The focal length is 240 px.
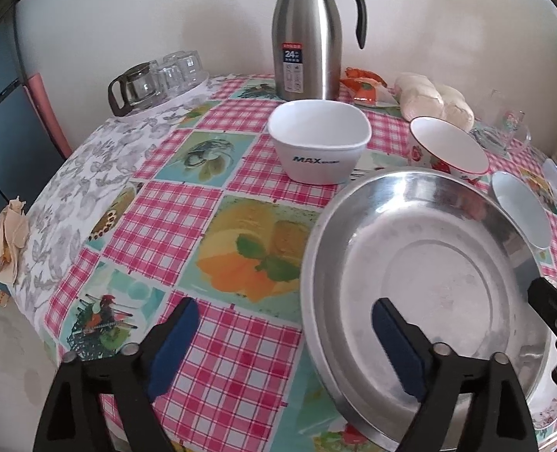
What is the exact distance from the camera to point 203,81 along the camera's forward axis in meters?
0.499

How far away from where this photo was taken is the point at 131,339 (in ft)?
0.551

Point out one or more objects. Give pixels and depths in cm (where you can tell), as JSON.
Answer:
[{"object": "pale blue bowl", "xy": [521, 208]}, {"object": "steel thermos", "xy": [308, 36], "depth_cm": 29.5}, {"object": "strawberry bowl", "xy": [448, 150], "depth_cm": 25.0}, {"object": "pot", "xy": [141, 86], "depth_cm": 44.0}, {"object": "square white bowl", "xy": [320, 144]}, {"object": "checked tablecloth", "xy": [169, 233], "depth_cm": 24.0}]

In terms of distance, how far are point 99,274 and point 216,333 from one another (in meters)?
0.165

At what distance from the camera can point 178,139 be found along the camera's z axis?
35.5cm

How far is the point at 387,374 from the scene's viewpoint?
121 mm

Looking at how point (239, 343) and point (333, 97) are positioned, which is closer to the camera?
point (239, 343)

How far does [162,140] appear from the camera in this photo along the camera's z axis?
36.1 cm

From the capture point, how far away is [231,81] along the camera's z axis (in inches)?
19.44

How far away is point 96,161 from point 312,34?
462mm

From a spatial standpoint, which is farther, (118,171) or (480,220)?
(118,171)

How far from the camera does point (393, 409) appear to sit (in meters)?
0.099

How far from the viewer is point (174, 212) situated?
0.258 m

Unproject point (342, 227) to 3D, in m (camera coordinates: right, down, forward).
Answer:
(0.048, 0.001, 0.172)

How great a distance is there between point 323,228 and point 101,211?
31.0 centimetres

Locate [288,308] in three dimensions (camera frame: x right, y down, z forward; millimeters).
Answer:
(8, 67, 185)

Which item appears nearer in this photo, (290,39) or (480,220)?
(480,220)

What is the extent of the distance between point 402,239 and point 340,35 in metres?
0.374
